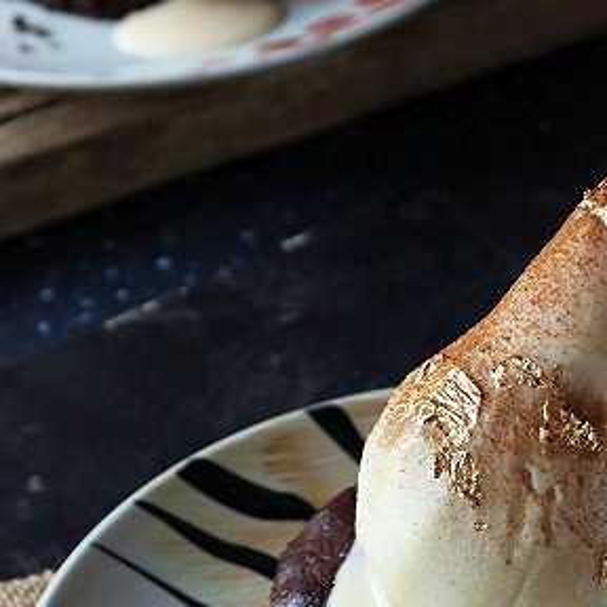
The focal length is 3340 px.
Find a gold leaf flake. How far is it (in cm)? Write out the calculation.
Pixel: (449, 422)
Endpoints: (437, 357), (468, 502)
Apparent size = √((468 - 437)² + (502 - 357)²) = 148 px
Actual size ≈ 2.4 cm
Distance from the camera = focal length × actual size / apparent size = 3340 × 2.4 / 148 = 54.2 cm
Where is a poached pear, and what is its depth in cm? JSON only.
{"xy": [549, 420], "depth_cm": 53.7}
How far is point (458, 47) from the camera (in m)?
0.842
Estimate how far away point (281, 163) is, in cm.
81.7
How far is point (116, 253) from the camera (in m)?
0.785
